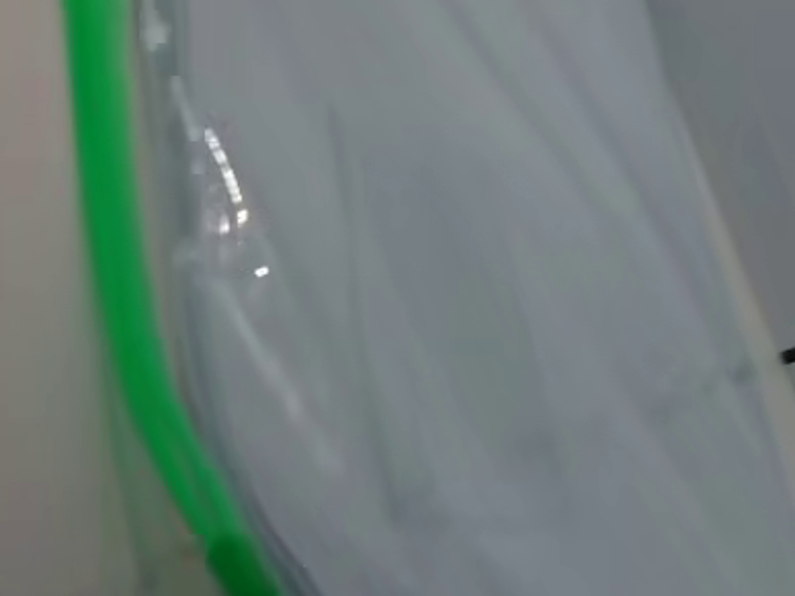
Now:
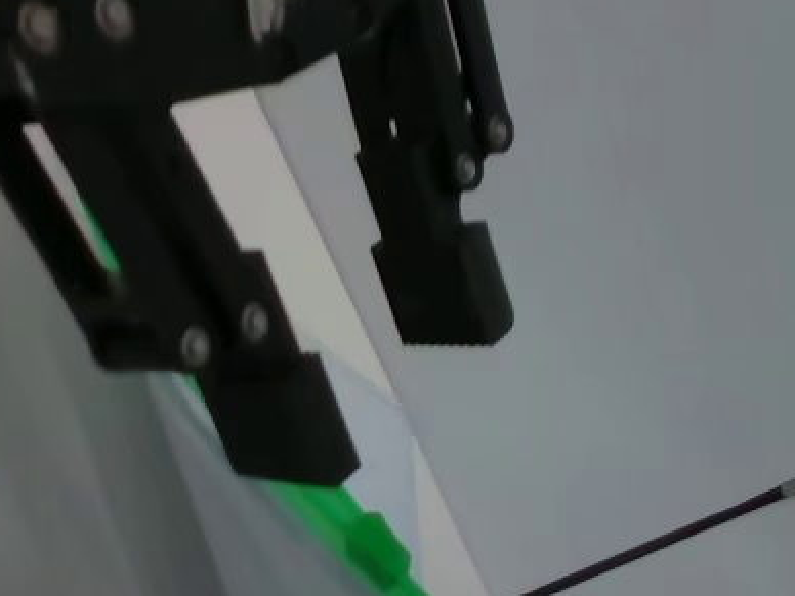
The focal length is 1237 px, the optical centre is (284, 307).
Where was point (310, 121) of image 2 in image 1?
out of view
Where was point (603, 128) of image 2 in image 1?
out of view
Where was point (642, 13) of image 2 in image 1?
out of view
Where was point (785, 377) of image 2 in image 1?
out of view
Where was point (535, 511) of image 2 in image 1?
out of view
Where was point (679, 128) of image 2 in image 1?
out of view
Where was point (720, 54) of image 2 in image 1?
out of view
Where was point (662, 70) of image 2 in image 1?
out of view
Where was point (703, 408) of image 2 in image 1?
out of view
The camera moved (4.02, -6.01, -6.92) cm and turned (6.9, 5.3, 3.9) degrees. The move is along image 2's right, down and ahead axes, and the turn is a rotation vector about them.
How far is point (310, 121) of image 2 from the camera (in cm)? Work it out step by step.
In image 1: out of view, so can't triangulate
Estimated depth: about 52.2 cm
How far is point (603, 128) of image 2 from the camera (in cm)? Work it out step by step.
In image 1: out of view, so can't triangulate
Estimated depth: about 44.1 cm
